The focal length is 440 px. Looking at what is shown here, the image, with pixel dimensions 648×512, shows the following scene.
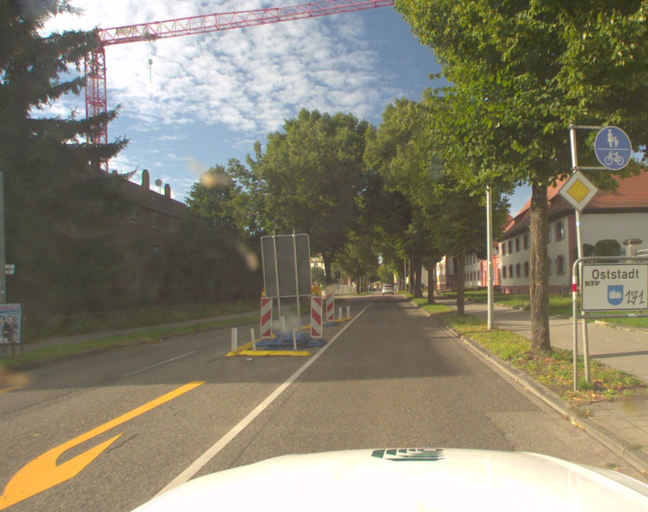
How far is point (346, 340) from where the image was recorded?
1195cm

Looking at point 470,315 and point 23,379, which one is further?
point 470,315

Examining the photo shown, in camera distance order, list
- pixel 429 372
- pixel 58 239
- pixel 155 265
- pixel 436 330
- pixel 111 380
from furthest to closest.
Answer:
pixel 155 265 > pixel 58 239 > pixel 436 330 > pixel 111 380 > pixel 429 372

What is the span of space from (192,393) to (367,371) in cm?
277

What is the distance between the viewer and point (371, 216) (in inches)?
1770

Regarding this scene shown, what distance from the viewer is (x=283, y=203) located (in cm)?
2667

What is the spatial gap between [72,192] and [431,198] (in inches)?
604

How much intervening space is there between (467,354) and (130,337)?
10247mm

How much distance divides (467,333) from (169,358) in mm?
7433

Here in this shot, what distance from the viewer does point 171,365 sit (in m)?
9.11

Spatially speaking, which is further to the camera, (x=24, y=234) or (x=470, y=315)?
(x=24, y=234)

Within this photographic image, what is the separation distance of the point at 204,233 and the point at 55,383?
31.9 metres

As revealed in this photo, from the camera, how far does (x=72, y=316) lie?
16.8 meters

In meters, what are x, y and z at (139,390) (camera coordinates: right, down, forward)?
(-2.64, 1.99, 6.97)

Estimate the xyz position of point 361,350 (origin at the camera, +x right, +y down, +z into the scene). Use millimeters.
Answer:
(926, 2178, 10039)

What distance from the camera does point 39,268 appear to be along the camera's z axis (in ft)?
58.7

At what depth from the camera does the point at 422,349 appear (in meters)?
9.79

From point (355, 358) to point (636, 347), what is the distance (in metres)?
5.64

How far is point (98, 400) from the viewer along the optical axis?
643cm

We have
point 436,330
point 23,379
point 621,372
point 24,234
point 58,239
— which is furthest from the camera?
point 58,239

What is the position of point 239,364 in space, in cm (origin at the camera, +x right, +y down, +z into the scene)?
(-157, 212, 890)

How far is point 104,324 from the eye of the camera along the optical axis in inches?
699

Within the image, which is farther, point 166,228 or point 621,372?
point 166,228
